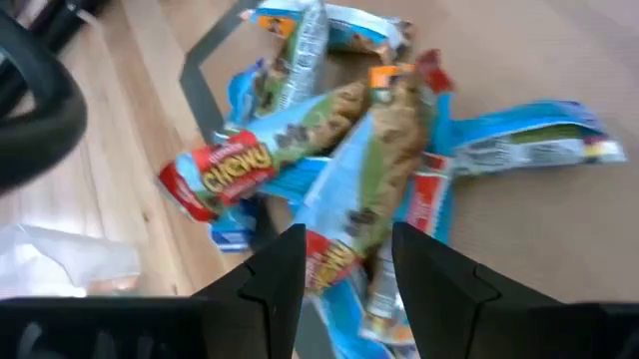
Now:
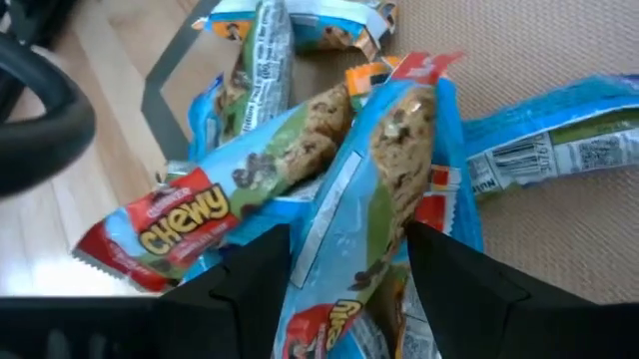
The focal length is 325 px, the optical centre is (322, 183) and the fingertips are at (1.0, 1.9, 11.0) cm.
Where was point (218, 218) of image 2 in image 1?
[262, 169]
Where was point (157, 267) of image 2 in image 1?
[208, 202]
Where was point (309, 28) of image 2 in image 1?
[340, 32]
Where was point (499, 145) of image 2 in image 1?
[474, 140]
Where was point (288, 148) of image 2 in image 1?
[318, 123]
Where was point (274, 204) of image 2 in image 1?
[304, 162]
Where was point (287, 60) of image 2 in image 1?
[322, 55]
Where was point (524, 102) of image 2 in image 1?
[496, 111]
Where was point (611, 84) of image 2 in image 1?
[555, 106]
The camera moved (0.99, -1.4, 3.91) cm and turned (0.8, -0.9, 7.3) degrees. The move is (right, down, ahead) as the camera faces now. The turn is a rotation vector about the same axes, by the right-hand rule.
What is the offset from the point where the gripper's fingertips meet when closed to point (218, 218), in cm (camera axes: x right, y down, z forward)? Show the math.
In image 1: (262, 169)
Lens distortion: small
With the camera's turn undone = (262, 169) rotated by (-0.8, 0.9, -7.3) degrees = (266, 181)
Parallax in x = 266 − 218 = 48 px
Pixels from centre = 266 − 322 = -56 px
Depth = (focal length × move right − pixels from centre × move ahead) / parallax = (325 × 0.99 − (-56) × 3.91) / 48 = (321.75 − (-218.96)) / 48 = 540.71 / 48 = 11.3 cm
Right of the camera = (x − centre x) × depth / focal length = (218 − 322) × 11.3 / 325 = -3.6 cm
Down from the camera = (y − centre y) × depth / focal length = (218 − 183) × 11.3 / 325 = 1.2 cm
Offset = (right, down, depth) − fingertips = (-3.6, 1.2, 11.3) − (1.0, 1.9, 11.0) = (-4.6, -0.7, 0.3) cm
Would the fingertips close on that exact spot? maybe
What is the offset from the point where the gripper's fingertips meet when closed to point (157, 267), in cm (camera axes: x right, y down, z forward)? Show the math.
In image 1: (208, 202)
Lens distortion: small
With the camera's turn undone = (208, 202) rotated by (-0.8, 0.9, -7.3) degrees = (217, 220)
Parallax in x = 217 − 157 = 60 px
Pixels from centre = 217 − 322 = -105 px
Depth = (focal length × move right − pixels from centre × move ahead) / parallax = (325 × 0.99 − (-105) × 3.91) / 60 = (321.75 − (-410.55)) / 60 = 732.3 / 60 = 12.2 cm
Right of the camera = (x − centre x) × depth / focal length = (157 − 322) × 12.2 / 325 = -6.2 cm
Down from the camera = (y − centre y) × depth / focal length = (267 − 183) × 12.2 / 325 = 3.2 cm
Offset = (right, down, depth) − fingertips = (-6.2, 3.2, 12.2) − (1.0, 1.9, 11.0) = (-7.2, 1.3, 1.2) cm
Would the fingertips close on that exact spot? no
